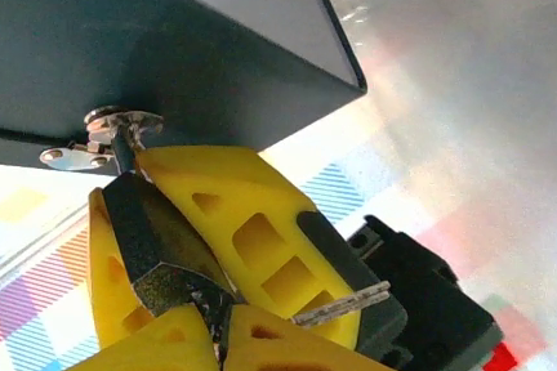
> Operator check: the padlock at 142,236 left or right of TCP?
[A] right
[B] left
[B] left
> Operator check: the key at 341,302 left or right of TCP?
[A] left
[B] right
[B] right
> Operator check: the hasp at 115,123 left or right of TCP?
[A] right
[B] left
[B] left
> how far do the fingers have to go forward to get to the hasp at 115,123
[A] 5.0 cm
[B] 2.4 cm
[A] 5.0 cm
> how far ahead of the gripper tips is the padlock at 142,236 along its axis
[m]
0.010 m
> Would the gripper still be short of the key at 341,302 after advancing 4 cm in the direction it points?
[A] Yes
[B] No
[B] No
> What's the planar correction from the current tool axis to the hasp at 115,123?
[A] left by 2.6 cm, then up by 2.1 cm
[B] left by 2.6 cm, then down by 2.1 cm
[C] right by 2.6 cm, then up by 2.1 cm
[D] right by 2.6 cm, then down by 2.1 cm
[A] left by 2.6 cm, then up by 2.1 cm
